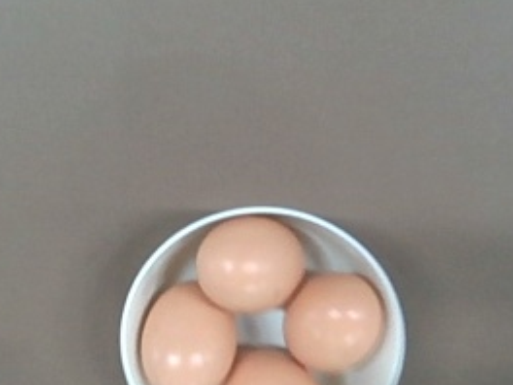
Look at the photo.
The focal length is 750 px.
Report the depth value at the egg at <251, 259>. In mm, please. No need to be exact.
299 mm

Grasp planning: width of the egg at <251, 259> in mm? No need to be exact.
44 mm

